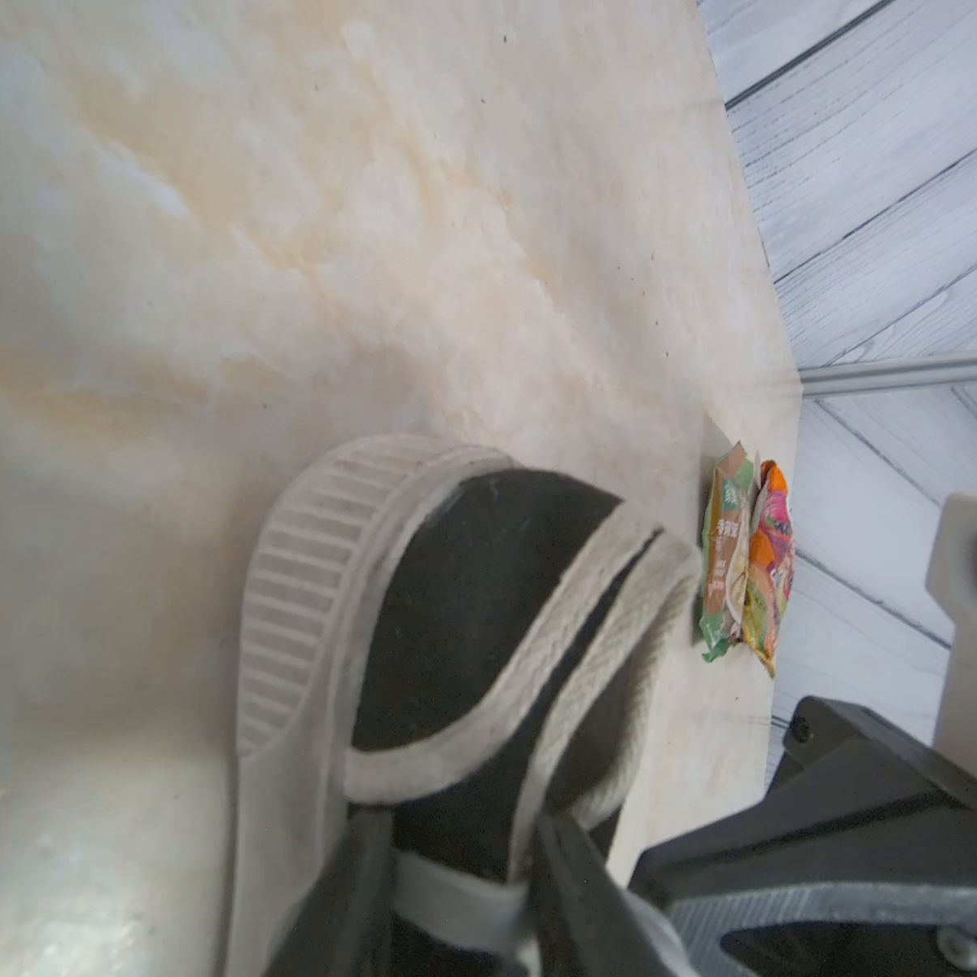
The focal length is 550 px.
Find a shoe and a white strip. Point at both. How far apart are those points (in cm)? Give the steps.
Shoe: pixel (468, 595), depth ≈ 9.4 cm
White strip: pixel (659, 571), depth ≈ 9.9 cm
Difference across the image ≈ 3.5 cm
Depth difference = 9.9 − 9.4 = 0.5 cm
Distance = √(difference across the image² + depth difference²) = √(3.5² + 0.5²) = 3.5 cm
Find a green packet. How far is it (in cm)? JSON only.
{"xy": [724, 537], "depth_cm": 39.4}
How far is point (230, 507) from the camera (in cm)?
11.8
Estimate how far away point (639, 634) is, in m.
0.098
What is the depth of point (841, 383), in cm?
70.0
